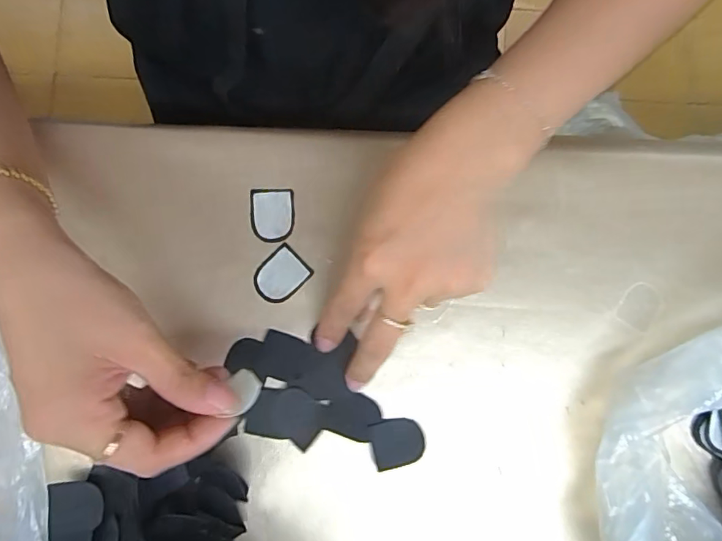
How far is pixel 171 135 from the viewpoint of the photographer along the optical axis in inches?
12.19

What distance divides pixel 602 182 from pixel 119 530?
368 millimetres

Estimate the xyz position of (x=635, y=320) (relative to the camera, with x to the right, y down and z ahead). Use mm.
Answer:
(172, 31, 311)

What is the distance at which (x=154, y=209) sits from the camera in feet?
1.04

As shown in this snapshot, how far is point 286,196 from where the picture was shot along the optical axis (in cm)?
30.9

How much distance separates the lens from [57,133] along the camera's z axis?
30.1 cm

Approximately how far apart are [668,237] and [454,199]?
0.563 ft

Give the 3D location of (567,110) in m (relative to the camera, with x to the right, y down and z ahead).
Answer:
(0.108, -0.084, 0.259)

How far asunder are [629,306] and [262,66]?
0.32 metres

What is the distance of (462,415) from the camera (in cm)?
30.3

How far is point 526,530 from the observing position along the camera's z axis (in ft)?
0.98

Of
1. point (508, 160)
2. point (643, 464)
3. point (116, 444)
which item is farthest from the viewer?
point (643, 464)

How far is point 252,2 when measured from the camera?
1.202 ft

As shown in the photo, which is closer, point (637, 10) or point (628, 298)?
point (637, 10)

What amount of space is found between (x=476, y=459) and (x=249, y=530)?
143mm

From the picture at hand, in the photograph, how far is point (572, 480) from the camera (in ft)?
0.99

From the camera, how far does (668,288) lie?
31.3cm

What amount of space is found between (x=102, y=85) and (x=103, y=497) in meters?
1.14

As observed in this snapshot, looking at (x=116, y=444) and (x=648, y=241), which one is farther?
(x=648, y=241)

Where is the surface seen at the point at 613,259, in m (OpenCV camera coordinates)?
(0.160, -0.007, 0.315)

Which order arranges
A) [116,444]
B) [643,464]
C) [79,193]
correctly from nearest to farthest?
[116,444]
[643,464]
[79,193]

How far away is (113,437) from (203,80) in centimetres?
31.1

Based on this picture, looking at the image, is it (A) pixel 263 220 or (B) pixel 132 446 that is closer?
(B) pixel 132 446
